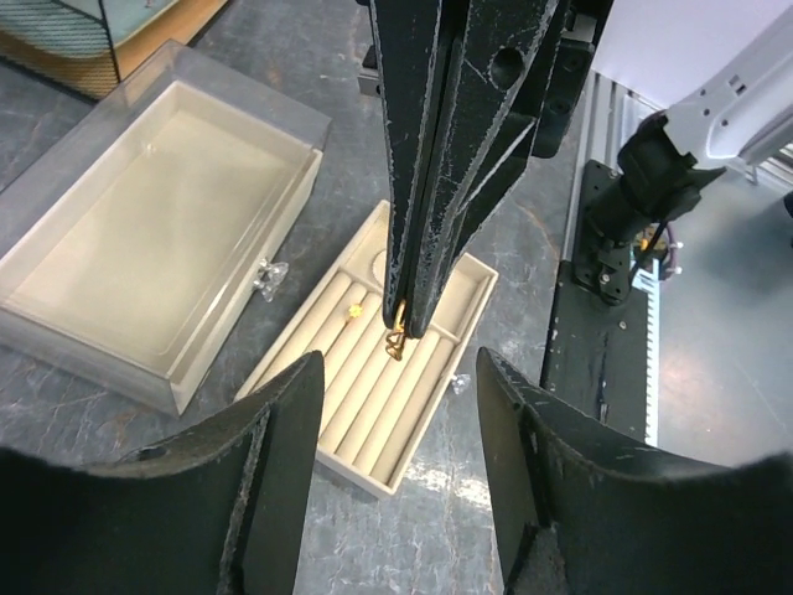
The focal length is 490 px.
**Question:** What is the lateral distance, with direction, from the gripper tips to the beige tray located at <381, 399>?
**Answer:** left 0.016 m

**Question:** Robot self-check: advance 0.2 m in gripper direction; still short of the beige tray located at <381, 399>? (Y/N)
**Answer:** N

